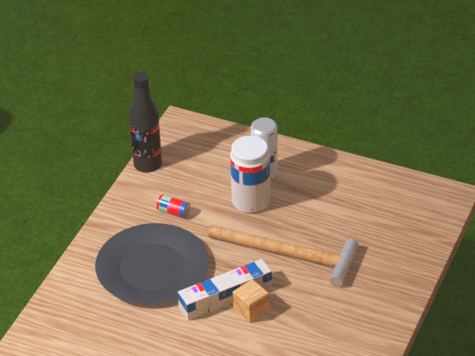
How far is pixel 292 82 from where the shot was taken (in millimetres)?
4619

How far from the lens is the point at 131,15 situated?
192.02 inches

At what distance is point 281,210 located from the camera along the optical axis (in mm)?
3250

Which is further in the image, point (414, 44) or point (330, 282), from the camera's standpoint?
point (414, 44)

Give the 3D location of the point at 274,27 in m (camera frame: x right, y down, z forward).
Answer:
(0.112, -0.450, 4.813)

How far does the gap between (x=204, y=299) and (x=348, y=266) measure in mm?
294

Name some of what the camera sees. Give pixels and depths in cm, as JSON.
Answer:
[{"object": "jar", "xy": [250, 173], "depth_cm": 316.7}, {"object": "battery", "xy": [173, 206], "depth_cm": 322.4}]

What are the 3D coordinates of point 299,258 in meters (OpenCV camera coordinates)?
(0.121, 0.157, 3.137)

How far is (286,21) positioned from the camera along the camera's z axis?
4.837 meters

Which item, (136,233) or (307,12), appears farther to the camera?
(307,12)

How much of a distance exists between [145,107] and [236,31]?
1.604 meters

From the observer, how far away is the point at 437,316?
3.934 metres

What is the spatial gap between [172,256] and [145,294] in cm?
11.5

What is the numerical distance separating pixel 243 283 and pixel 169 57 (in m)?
1.778

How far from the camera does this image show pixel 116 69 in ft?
15.367

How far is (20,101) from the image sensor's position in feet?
15.046

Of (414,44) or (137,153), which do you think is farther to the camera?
(414,44)

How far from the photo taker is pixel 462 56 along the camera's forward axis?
184.59 inches
